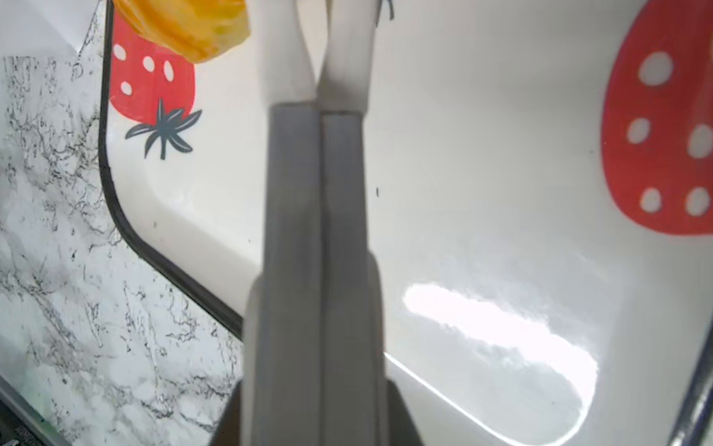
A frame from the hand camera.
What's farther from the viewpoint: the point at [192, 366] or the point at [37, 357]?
The point at [37, 357].
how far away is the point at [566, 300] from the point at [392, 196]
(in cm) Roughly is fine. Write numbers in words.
Six centimetres.
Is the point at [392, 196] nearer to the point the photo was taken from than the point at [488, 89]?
No.
